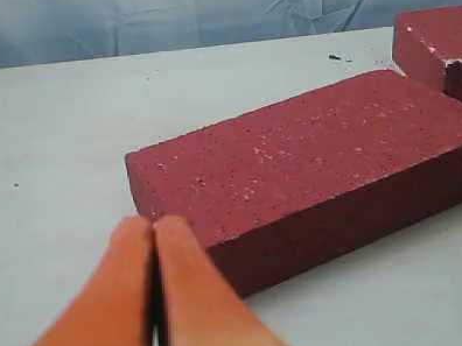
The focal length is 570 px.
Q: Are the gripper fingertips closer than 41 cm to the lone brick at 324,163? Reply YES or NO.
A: YES
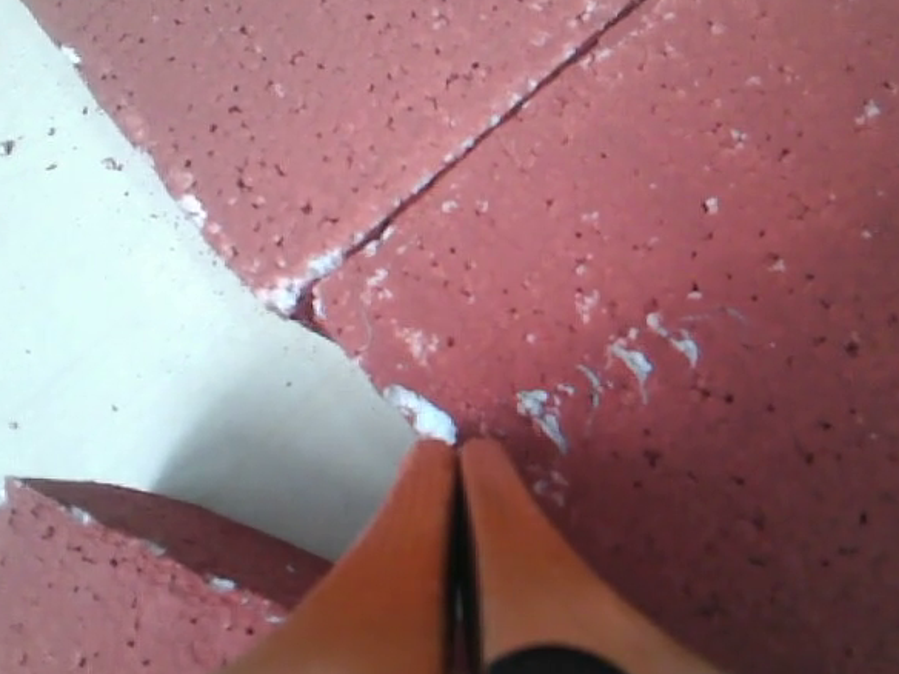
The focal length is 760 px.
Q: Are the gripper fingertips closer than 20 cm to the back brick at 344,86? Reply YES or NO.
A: YES
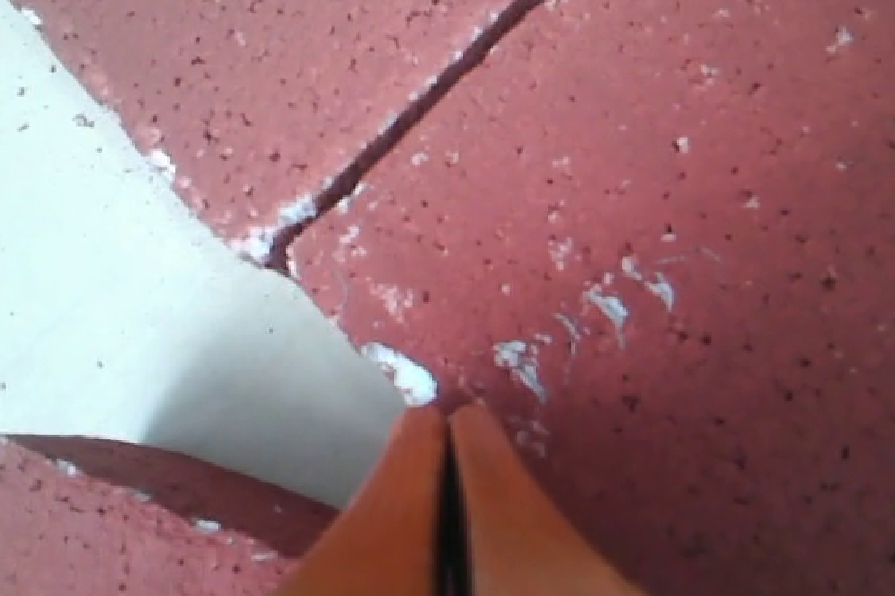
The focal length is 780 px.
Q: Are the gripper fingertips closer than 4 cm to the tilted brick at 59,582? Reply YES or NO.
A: NO
